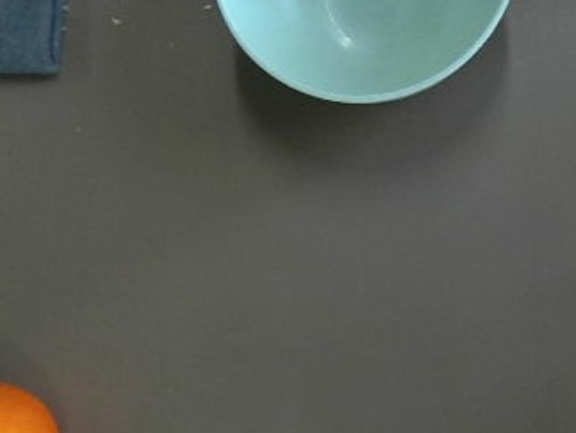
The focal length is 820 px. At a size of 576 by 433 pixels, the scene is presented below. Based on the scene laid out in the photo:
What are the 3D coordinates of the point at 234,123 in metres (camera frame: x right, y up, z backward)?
(-0.026, 0.047, -0.424)

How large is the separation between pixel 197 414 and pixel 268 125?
14.9cm

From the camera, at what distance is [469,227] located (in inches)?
15.41

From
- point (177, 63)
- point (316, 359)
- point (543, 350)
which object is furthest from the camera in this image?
point (177, 63)

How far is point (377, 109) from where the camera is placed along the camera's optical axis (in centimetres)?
40.7

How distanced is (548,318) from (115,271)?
218 millimetres

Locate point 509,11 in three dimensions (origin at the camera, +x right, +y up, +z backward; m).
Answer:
(0.107, 0.100, -0.394)

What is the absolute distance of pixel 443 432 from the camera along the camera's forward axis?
1.271 ft

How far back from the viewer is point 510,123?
39.0 cm

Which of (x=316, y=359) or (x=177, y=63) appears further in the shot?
(x=177, y=63)

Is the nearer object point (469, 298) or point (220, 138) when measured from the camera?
point (469, 298)

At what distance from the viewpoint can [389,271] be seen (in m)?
0.399

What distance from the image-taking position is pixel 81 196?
0.441m

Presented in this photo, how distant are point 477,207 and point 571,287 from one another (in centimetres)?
5.9

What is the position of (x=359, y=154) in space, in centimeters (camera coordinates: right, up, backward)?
(3.5, 3.1, -40.7)

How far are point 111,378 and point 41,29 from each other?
0.595ft

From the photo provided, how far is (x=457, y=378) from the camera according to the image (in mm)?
388

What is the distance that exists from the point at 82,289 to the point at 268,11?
0.170 m

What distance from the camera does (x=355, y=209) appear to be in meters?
0.406

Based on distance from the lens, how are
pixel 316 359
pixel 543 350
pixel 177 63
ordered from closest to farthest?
pixel 543 350, pixel 316 359, pixel 177 63

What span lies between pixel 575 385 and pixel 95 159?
265 millimetres

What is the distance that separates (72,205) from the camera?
1.449 ft
